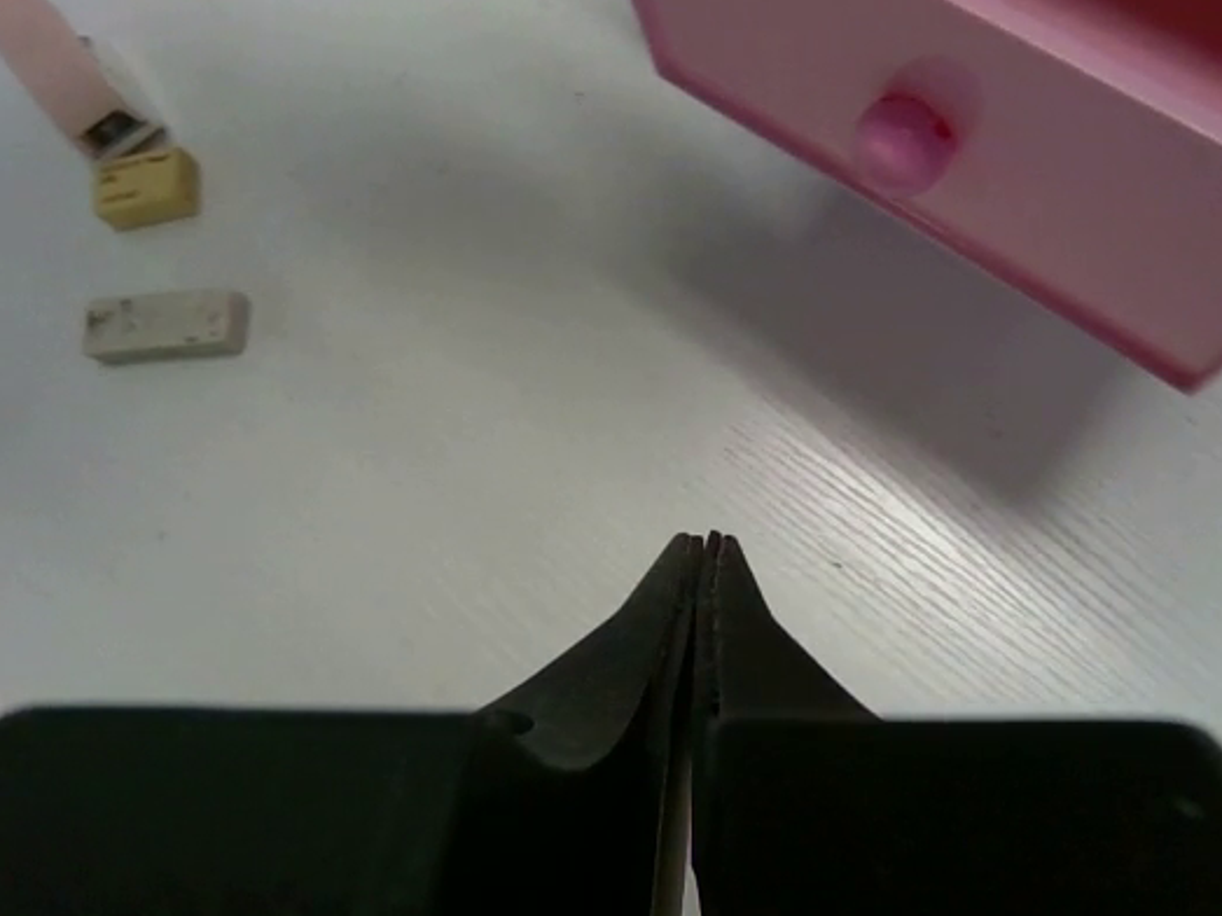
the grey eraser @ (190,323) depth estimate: 30.9 cm
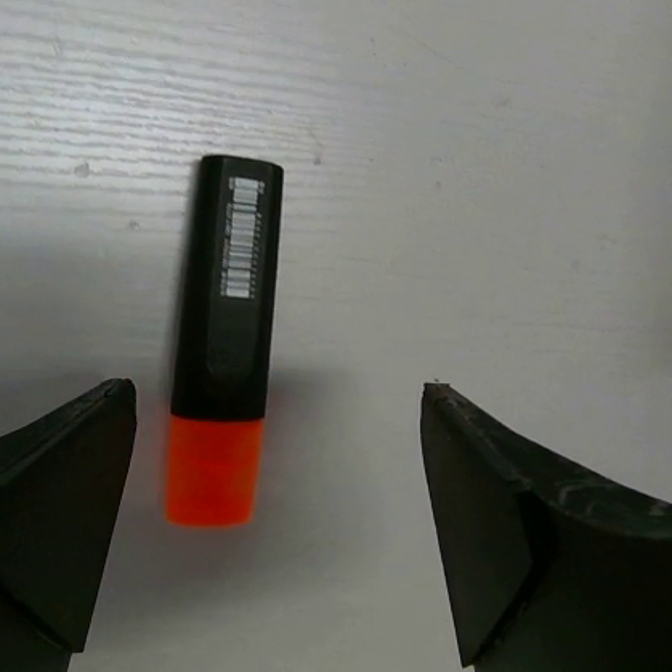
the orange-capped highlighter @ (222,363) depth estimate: 17.4 cm
